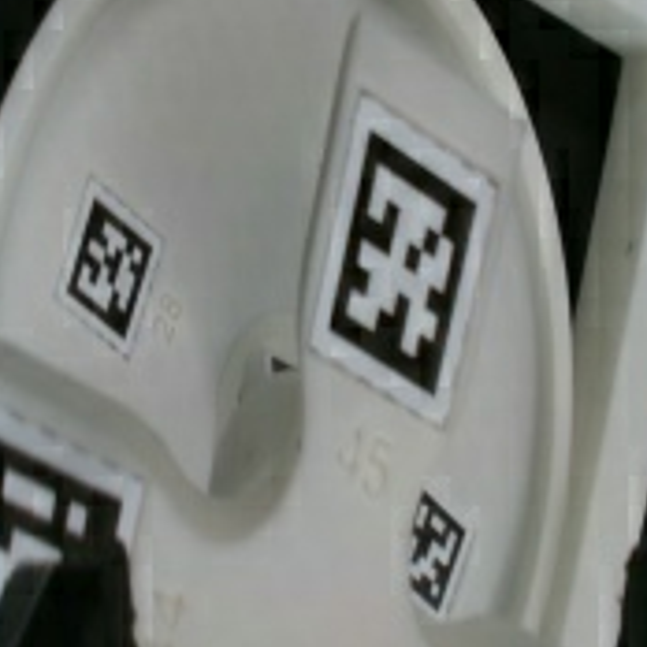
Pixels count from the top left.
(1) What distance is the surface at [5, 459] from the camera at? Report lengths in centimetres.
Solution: 9.1 centimetres
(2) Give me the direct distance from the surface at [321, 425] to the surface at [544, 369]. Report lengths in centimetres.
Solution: 13.6 centimetres
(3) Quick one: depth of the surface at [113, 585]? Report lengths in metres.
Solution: 0.077 metres
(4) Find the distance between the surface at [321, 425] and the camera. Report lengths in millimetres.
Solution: 97 millimetres
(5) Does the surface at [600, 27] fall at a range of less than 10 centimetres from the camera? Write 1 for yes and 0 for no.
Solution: 0
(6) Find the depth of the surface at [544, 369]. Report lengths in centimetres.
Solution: 20.7 centimetres
